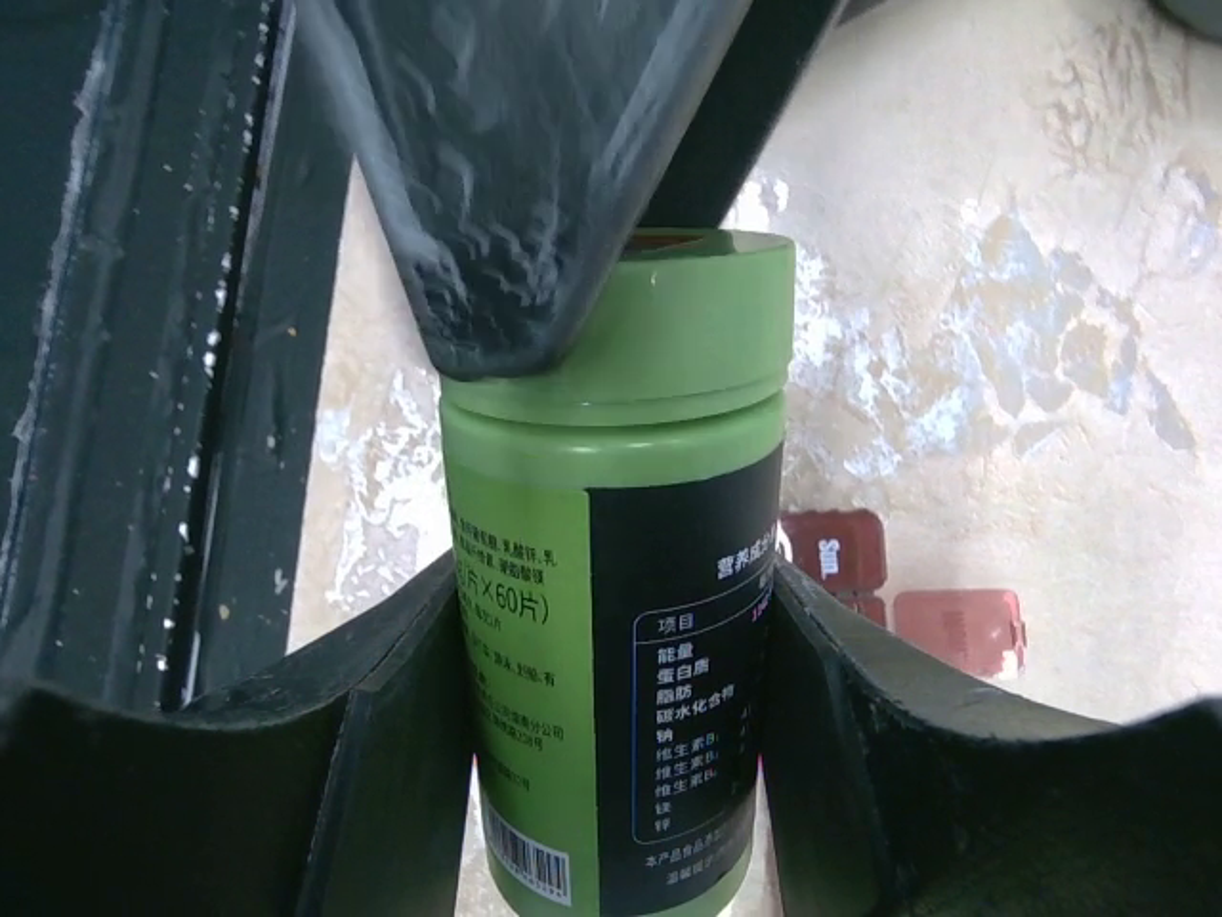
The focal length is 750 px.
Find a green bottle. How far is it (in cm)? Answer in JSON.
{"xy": [613, 478], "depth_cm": 8.5}
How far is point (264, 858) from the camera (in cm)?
6.0
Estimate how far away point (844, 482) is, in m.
0.28
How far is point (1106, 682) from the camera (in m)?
0.27
